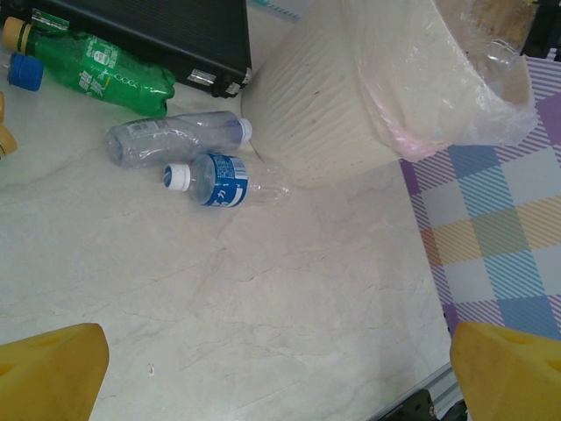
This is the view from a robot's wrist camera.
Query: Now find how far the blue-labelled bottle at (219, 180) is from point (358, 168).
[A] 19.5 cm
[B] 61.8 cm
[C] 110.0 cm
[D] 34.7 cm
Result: A
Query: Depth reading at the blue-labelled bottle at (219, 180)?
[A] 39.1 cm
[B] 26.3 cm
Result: A
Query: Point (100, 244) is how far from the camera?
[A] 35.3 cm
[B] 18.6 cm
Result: A
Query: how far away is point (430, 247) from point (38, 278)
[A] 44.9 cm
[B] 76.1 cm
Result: B
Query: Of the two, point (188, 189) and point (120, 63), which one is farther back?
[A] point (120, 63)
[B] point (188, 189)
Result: B
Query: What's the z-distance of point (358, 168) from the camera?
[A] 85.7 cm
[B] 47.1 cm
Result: B
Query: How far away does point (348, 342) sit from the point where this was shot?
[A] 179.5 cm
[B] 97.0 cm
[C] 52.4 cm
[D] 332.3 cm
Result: C
